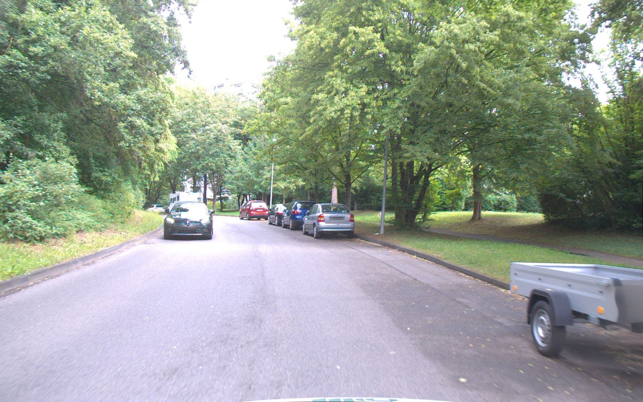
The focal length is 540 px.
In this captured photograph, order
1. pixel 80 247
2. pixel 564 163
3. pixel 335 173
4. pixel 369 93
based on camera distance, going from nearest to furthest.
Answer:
pixel 80 247
pixel 369 93
pixel 564 163
pixel 335 173

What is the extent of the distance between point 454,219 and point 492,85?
66.7 feet

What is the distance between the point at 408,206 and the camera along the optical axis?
78.2ft

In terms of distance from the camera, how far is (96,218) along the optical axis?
19.5 meters

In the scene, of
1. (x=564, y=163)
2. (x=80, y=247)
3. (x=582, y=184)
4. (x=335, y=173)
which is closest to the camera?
(x=80, y=247)

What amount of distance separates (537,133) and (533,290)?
13.0m

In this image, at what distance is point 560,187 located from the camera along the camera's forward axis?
2181 centimetres

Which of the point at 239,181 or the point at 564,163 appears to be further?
the point at 239,181

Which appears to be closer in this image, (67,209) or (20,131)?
(20,131)

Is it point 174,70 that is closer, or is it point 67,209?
point 67,209

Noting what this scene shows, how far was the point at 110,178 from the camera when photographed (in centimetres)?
2524

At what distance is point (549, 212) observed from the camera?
28.6 meters

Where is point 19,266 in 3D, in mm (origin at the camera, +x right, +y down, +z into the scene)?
(-5468, 1160, 9611)

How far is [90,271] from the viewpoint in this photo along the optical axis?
11322mm

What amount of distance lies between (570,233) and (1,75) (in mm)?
22079

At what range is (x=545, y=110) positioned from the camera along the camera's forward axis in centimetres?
1860

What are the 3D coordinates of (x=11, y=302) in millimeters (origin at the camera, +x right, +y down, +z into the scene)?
(-4549, 1435, 7806)

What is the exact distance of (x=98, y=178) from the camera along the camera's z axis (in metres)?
25.1

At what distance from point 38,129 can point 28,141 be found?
0.57 metres

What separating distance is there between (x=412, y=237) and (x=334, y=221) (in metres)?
3.85

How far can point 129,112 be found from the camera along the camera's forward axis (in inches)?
719

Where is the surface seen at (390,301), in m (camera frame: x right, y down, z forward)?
(1.00, 1.54, 8.42)

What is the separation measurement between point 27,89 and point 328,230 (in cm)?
1167
